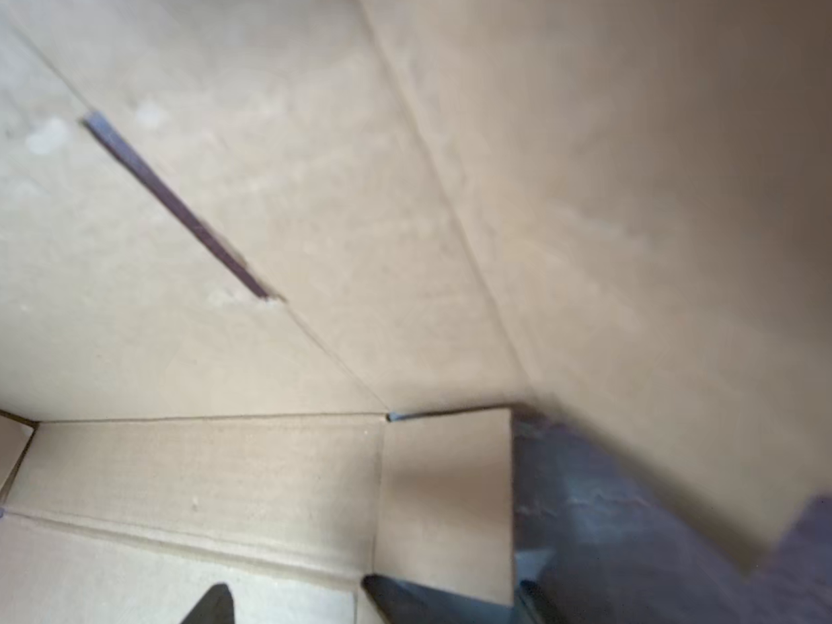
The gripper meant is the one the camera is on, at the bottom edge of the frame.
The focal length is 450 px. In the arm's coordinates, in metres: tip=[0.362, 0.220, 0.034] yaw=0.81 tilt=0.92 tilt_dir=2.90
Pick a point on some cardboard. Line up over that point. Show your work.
Cardboard: at (443, 544)
Spot straight below the gripper: (407, 595)
Error right in the image ≈ 0.012 m
Error up in the image ≈ 0.012 m
Image right, in the arm's axes = (cos(yaw), sin(yaw)) = (cos(0.81), sin(0.81)) = (0.689, 0.724)
Image up, in the arm's axes = (-sin(yaw), cos(yaw)) = (-0.724, 0.689)
Move = error right × image right + error up × image up = 0.012 × (0.689, 0.724) + 0.012 × (-0.724, 0.689) = (0.000, 0.017) m
Goal = tip + move = (0.362, 0.220) + (0.000, 0.017) = (0.362, 0.237) m
Length of the move = √(0.000² + 0.017²) = 0.017 m
Lined up to begin with (within 0.02 m)? 0.017 < 0.02, so yes
